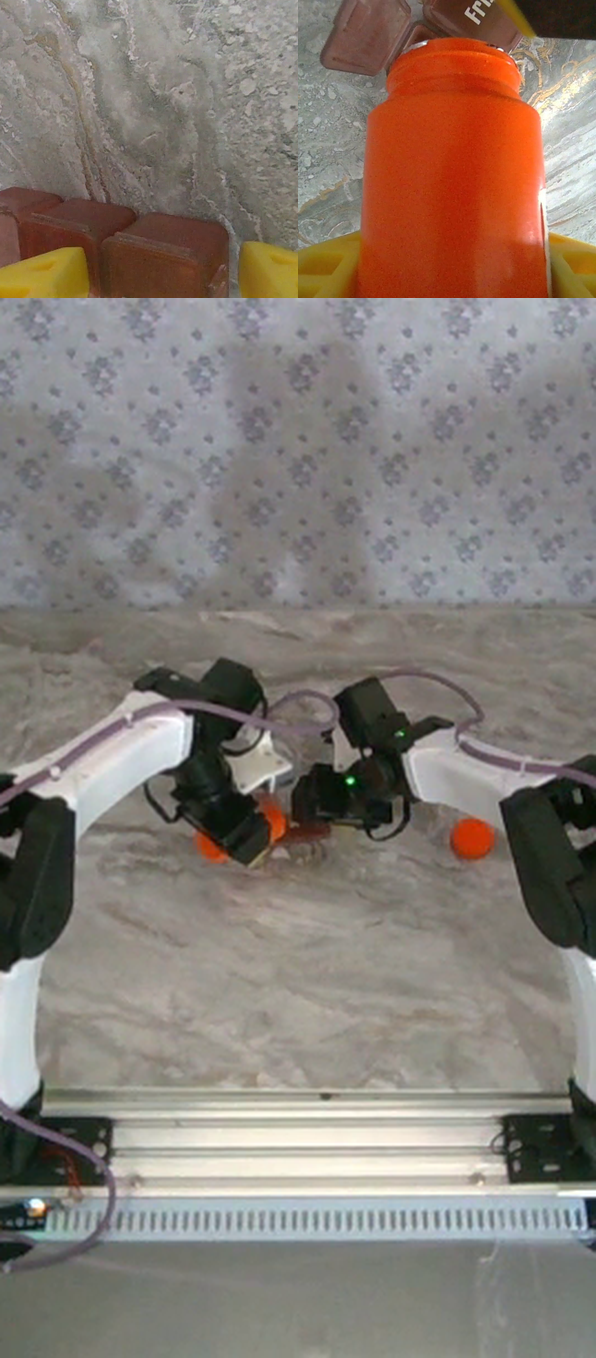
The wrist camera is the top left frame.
[request] How distant is the containers at (162, 272) from the gripper fingertips? Use a full sentence.
[reply] From the fingertips, the distance to the containers at (162, 272) comes to 1.0 cm.
